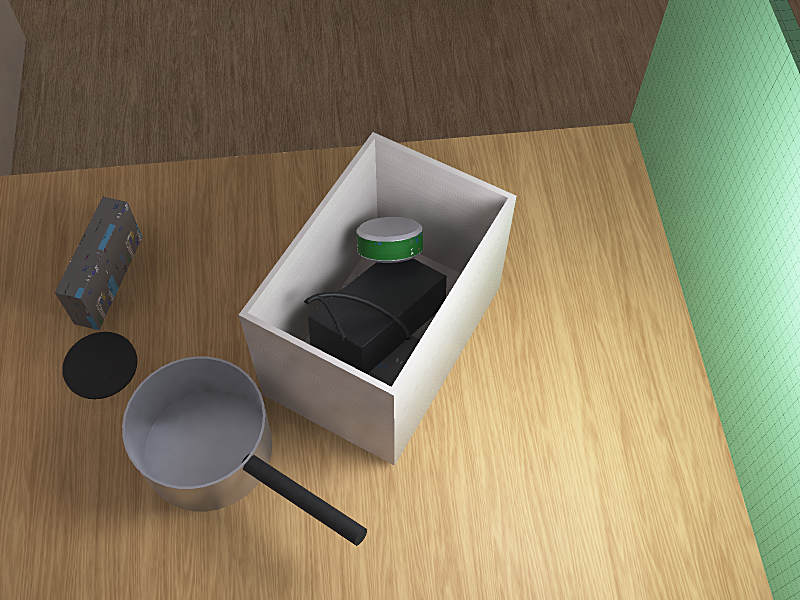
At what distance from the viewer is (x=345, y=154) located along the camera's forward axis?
145.5 centimetres

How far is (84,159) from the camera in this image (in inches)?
97.47

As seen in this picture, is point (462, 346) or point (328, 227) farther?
point (462, 346)

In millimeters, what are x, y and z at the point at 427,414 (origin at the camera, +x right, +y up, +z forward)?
(36, -150, 1245)

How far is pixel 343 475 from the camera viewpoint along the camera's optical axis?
1.204 metres

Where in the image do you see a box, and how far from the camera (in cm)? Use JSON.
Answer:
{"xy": [99, 263], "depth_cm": 125.9}

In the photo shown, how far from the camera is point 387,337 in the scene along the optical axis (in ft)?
3.792

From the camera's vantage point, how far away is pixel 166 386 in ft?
3.960

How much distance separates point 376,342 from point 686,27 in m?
0.574

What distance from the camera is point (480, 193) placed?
3.836 ft

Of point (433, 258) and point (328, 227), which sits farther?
point (433, 258)

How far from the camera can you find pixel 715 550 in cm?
115.9

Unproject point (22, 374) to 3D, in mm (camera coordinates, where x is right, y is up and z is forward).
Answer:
(-504, -99, 1272)

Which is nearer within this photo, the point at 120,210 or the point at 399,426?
the point at 399,426

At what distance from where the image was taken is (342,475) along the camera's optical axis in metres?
1.204

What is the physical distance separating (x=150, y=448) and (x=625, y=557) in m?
0.607

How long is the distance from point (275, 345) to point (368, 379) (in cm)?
12.6

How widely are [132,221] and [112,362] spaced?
20.2 centimetres
